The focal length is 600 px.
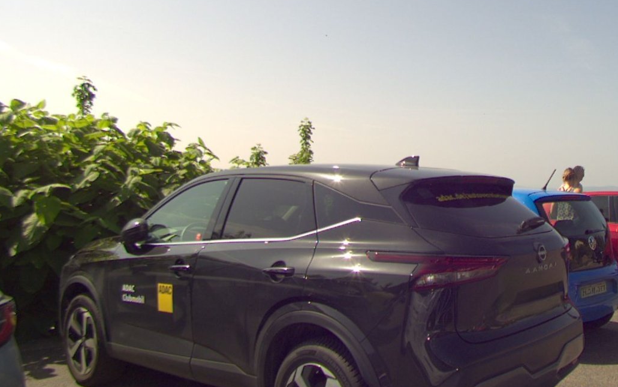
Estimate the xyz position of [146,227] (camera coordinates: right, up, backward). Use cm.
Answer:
(-109, -22, -433)

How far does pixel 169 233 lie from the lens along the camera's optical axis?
444cm

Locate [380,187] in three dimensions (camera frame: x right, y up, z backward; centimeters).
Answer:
(37, 3, -302)

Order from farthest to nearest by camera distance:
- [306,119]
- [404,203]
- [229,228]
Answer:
[306,119]
[229,228]
[404,203]

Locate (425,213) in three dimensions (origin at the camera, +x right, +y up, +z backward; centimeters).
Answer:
(57, -9, -283)

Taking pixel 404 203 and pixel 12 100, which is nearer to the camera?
pixel 404 203

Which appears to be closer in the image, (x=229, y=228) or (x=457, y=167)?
(x=457, y=167)

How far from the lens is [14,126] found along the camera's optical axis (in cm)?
697

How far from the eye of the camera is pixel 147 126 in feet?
27.8

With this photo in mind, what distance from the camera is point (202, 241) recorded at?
393 cm

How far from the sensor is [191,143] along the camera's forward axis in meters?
7.86

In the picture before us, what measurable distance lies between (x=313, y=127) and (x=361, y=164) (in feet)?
38.3

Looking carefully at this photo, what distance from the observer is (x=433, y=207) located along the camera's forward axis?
2.95 metres

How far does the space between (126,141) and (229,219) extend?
4.42 m

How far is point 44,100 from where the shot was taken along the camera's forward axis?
749 cm

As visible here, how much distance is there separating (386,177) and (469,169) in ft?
1.71

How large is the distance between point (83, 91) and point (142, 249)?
928 cm

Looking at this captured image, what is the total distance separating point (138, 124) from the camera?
765cm

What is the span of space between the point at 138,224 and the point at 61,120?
14.4 feet

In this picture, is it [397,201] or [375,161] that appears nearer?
[397,201]

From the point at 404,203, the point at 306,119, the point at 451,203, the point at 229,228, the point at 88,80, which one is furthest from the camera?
the point at 306,119

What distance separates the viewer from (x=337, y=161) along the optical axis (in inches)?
145

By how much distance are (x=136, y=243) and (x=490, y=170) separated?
2.53 metres
